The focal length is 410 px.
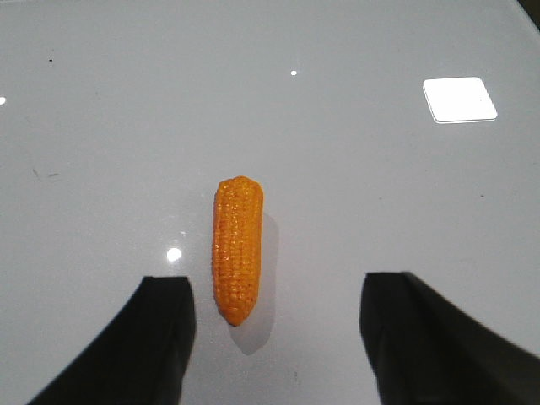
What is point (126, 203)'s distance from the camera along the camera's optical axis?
16.78 inches

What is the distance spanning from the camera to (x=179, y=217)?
16.30 inches

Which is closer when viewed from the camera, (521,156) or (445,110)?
(521,156)

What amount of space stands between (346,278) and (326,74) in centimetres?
28.2

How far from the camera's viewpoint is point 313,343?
335 mm

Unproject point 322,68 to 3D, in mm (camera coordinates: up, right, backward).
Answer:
(161, 72, -541)

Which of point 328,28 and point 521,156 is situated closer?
point 521,156

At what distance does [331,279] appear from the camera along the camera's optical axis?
366mm

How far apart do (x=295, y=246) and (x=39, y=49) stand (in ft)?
1.570

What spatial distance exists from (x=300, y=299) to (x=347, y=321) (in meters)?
0.042

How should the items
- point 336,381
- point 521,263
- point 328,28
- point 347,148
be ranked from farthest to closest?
1. point 328,28
2. point 347,148
3. point 521,263
4. point 336,381

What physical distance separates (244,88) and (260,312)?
29.2 centimetres

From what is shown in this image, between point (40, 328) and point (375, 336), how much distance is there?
0.342 m

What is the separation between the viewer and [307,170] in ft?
1.445

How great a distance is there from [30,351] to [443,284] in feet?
1.141

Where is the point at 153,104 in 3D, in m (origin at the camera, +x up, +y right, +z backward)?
(0.109, -0.140, -0.515)

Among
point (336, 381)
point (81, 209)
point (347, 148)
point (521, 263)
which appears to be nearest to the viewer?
point (336, 381)

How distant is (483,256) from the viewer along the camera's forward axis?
37.2 centimetres

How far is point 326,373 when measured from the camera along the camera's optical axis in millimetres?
321

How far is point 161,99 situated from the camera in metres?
0.519

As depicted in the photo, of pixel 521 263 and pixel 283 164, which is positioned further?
pixel 283 164

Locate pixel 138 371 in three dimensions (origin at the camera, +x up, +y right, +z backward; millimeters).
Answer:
(-33, -24, -77)

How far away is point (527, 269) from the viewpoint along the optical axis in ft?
1.192
